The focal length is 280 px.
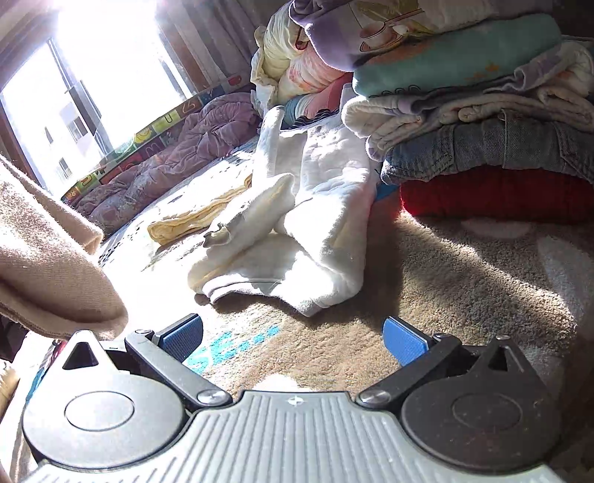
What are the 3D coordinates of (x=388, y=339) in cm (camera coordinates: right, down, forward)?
(4.3, 4.0, 11.7)

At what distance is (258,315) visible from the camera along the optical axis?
0.739 ft

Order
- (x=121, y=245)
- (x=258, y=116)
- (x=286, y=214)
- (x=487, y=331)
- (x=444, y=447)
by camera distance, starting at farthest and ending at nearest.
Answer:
(x=258, y=116)
(x=121, y=245)
(x=286, y=214)
(x=487, y=331)
(x=444, y=447)

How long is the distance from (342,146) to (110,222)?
143.6 centimetres

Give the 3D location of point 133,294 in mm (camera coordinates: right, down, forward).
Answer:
(-272, 72, 410)

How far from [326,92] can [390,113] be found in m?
0.427

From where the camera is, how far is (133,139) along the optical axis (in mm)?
1434

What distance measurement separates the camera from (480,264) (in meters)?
0.157

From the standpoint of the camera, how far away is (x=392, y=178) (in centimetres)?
21.6

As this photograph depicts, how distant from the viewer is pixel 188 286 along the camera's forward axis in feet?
0.987

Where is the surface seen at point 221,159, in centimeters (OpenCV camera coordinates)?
(-33.2, -42.3, 120.0)

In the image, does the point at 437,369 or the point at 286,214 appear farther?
the point at 286,214

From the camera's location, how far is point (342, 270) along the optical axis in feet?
0.602

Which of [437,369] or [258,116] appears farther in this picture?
[258,116]

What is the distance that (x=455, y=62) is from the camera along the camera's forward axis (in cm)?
13.4

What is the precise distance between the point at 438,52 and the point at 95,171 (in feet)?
6.358

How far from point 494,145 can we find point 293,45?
0.537 metres

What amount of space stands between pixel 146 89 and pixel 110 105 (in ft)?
0.884

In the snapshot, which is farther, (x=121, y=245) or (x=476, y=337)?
(x=121, y=245)

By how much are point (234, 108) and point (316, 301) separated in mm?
1378

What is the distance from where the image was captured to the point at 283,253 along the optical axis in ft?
0.848

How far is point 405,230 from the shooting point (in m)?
0.221

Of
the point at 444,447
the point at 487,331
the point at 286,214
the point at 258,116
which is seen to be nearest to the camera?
the point at 444,447
